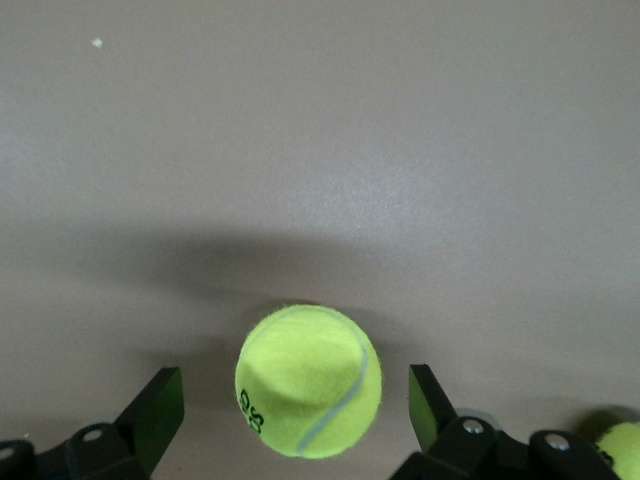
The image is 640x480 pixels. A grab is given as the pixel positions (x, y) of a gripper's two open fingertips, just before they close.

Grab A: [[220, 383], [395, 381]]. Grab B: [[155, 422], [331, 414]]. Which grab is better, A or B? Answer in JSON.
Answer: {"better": "A", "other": "finger_hits_object"}

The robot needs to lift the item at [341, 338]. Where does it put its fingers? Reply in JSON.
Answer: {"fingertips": [[218, 366], [397, 369]]}

